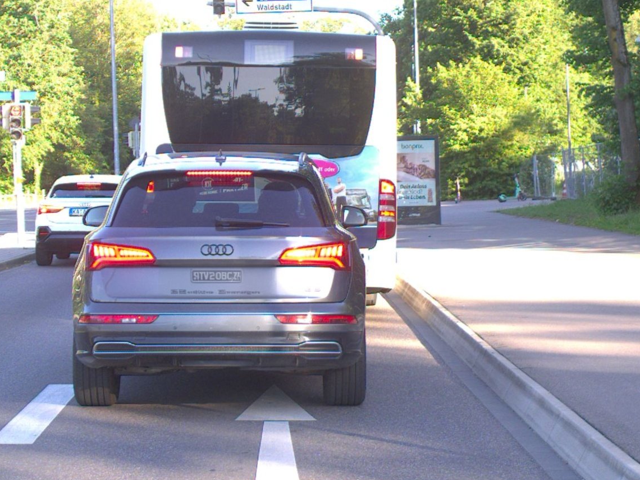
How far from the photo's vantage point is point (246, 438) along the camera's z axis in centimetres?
1106

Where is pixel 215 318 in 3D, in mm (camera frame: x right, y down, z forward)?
(-627, 465, 11541)

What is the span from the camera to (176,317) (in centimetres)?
1154

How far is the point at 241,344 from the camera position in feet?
37.9

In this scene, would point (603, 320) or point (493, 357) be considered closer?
point (493, 357)

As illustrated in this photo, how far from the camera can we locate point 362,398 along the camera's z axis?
12207 millimetres

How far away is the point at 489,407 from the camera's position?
1251cm

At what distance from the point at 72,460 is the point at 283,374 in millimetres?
2175

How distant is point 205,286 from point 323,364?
855mm

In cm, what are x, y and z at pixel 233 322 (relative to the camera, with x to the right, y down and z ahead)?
(-52, 49, 1157)

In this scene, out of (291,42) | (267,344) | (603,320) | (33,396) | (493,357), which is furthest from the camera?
(291,42)

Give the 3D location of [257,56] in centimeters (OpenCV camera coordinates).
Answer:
(-60, -176, 1858)

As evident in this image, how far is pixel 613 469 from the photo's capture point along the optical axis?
939 cm

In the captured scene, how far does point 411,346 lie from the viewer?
16858mm

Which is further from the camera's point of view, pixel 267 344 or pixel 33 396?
pixel 33 396

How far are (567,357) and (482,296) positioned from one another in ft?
21.7

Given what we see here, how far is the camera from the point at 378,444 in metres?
10.8

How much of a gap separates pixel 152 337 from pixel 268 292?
2.44 feet

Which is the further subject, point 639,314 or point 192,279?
point 639,314

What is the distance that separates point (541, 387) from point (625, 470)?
308 cm

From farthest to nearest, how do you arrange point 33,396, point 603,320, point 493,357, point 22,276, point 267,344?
1. point 22,276
2. point 603,320
3. point 493,357
4. point 33,396
5. point 267,344

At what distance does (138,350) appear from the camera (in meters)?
11.6

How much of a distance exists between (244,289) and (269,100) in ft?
23.5
